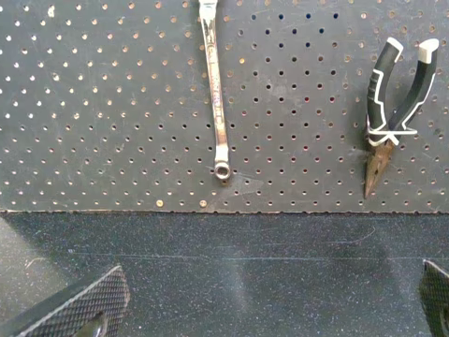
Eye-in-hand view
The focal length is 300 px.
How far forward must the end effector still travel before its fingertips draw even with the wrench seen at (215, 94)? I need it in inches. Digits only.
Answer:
9.3
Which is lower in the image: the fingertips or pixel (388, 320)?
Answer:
pixel (388, 320)
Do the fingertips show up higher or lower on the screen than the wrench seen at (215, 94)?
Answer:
lower
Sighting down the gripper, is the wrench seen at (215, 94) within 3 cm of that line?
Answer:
no
